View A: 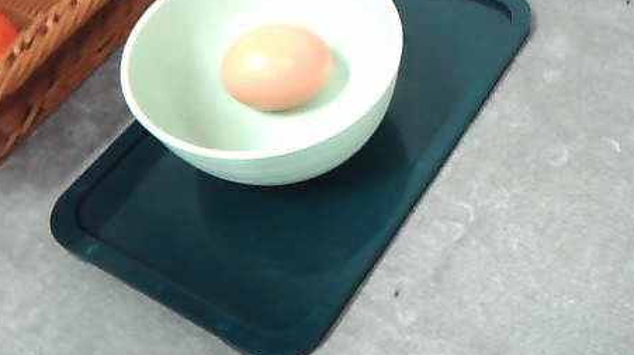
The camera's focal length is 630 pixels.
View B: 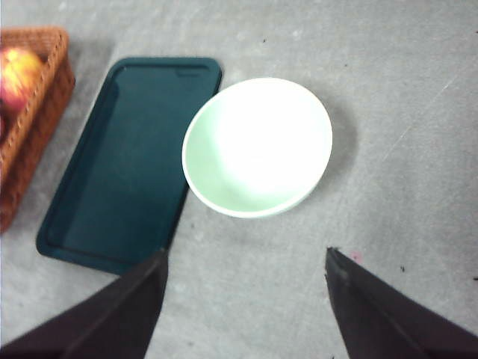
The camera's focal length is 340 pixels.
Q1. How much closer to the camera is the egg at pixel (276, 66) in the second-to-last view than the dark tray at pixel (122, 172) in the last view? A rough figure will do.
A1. 59 mm

